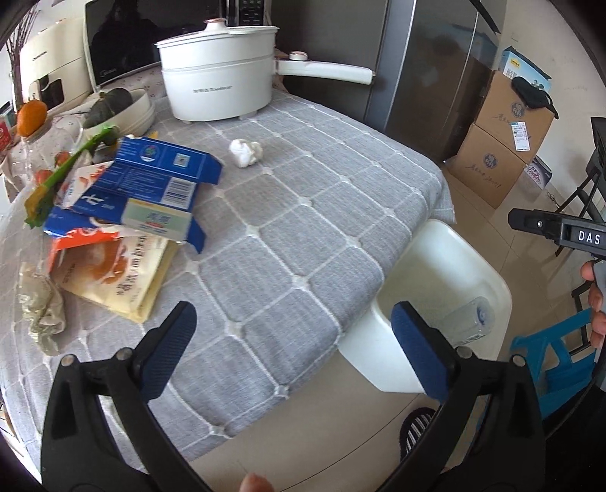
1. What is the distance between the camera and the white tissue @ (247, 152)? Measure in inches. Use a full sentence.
The depth of the white tissue @ (247, 152) is 10.6 inches.
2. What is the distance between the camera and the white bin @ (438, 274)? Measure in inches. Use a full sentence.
The depth of the white bin @ (438, 274) is 14.6 inches.
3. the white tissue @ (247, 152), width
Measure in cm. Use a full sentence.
The white tissue @ (247, 152) measures 3.5 centimeters across.
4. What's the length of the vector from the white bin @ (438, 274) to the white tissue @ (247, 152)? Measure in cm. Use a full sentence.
Measured point to point, the white bin @ (438, 274) and the white tissue @ (247, 152) are 38.4 centimeters apart.
